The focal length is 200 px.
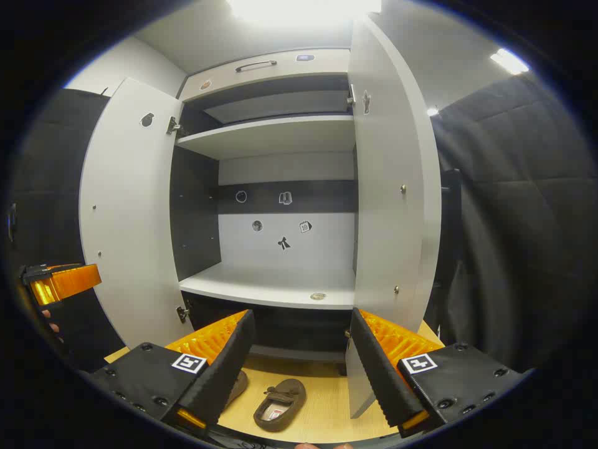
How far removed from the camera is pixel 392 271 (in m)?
0.164

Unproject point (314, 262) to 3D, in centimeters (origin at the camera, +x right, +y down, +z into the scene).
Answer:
(5.5, 15.1, 68.0)

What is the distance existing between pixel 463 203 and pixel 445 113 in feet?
2.130

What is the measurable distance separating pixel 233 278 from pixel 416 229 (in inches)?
20.53

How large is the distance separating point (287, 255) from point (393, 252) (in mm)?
553

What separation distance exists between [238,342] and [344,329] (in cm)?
50.7

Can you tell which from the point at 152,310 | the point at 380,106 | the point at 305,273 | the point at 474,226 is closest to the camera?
the point at 380,106

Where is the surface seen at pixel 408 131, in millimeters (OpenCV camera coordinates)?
(80, -79, 116)

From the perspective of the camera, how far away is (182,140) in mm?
414

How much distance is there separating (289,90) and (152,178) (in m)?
0.421

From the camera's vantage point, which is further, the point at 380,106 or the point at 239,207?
the point at 239,207

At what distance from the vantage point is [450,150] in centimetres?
81.8

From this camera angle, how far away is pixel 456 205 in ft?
2.680

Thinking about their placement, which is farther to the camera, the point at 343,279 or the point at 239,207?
the point at 239,207

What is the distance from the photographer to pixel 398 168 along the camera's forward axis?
0.147 metres

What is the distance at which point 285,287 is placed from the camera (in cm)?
47.3

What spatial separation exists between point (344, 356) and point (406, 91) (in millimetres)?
548

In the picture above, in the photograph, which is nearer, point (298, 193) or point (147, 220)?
point (147, 220)

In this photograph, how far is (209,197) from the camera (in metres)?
0.645

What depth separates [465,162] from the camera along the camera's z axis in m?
0.709

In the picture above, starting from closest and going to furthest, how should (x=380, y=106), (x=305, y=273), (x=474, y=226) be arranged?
(x=380, y=106) → (x=305, y=273) → (x=474, y=226)

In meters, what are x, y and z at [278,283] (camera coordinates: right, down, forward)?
(-0.054, 0.176, 0.504)

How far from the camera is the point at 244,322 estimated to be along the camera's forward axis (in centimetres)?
12.6
